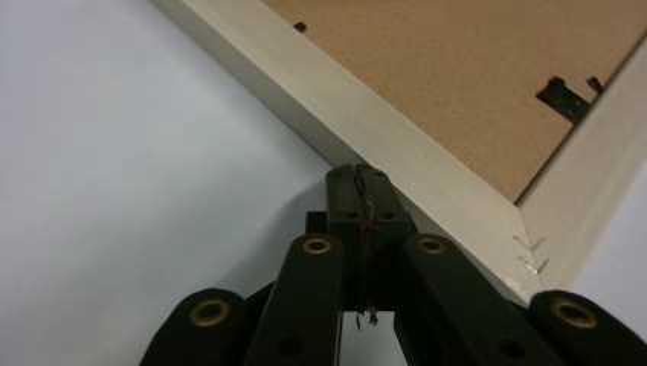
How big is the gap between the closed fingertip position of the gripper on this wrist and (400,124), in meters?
0.050

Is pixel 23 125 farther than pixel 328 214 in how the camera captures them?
Yes

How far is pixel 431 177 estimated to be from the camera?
4.99 inches

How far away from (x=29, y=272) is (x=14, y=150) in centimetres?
5.8

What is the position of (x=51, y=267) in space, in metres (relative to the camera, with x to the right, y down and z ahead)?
(-0.105, 0.033, 0.127)

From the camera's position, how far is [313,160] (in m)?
0.156

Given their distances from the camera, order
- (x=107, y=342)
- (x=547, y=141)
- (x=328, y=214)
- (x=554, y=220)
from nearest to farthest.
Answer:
(x=328, y=214) < (x=107, y=342) < (x=554, y=220) < (x=547, y=141)

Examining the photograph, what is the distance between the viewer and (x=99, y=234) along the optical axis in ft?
0.439

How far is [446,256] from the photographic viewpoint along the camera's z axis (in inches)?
2.74

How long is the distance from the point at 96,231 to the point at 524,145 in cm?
20.3

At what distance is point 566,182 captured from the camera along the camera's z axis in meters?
0.158

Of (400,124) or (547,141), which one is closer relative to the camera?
(400,124)

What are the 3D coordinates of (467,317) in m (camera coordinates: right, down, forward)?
(0.023, 0.022, 0.053)

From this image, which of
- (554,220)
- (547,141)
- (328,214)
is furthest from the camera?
(547,141)

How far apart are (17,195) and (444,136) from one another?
19.3 cm

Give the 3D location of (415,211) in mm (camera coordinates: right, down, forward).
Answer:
(32, 10, 116)

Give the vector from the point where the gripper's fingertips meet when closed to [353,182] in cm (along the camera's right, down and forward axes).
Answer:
(-0.1, -0.2, -1.2)

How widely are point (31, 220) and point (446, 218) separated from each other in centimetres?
16.2

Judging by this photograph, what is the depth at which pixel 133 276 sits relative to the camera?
0.128 metres

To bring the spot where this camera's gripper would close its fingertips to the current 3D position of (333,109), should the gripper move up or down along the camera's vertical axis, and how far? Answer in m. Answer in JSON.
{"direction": "up", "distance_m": 0.033}

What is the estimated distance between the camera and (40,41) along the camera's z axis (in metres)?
0.170

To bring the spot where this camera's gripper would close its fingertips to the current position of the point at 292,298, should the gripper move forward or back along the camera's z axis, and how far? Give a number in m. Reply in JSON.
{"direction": "back", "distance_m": 0.053}

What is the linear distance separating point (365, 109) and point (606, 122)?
0.455 feet

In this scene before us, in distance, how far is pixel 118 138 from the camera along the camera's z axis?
0.499ft

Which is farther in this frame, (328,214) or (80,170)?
(80,170)

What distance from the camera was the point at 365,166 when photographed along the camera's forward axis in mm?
112

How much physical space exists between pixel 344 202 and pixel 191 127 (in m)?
0.104
